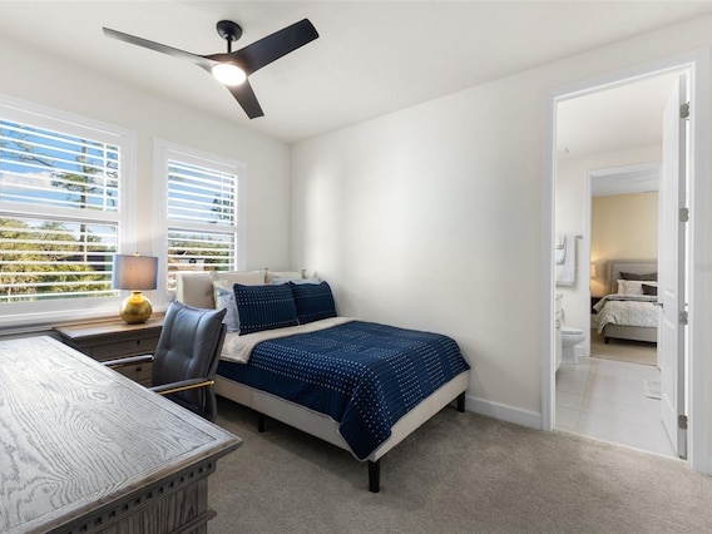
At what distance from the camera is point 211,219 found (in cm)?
359

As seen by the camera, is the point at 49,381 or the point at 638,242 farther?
the point at 638,242

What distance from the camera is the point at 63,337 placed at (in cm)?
241

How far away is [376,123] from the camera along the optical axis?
3.61 m

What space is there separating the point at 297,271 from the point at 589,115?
3.47 metres

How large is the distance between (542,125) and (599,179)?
149 inches

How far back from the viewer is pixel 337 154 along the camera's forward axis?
3934 mm

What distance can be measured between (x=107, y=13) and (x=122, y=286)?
70.2 inches

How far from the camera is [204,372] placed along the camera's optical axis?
1.60m

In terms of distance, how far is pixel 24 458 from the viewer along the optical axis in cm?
74

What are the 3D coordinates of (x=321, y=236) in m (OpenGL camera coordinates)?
(-0.41, 0.36, -4.10)

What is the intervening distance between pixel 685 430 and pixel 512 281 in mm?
1334

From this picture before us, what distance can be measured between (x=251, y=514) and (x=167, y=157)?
9.65 feet

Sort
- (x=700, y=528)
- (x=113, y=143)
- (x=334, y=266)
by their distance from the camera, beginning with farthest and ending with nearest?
1. (x=334, y=266)
2. (x=113, y=143)
3. (x=700, y=528)

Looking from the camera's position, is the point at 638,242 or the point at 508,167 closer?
the point at 508,167

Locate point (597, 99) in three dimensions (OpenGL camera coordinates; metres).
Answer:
(2.16, 1.50, -3.29)

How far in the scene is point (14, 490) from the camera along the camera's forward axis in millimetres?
624

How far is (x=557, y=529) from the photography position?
1.68m

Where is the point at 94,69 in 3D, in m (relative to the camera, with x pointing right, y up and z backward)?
(-2.07, 1.56, -2.68)

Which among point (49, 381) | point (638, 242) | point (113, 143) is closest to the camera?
point (49, 381)

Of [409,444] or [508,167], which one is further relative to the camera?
[508,167]

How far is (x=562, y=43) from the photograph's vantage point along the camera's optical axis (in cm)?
245

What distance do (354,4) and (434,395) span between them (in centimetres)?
251
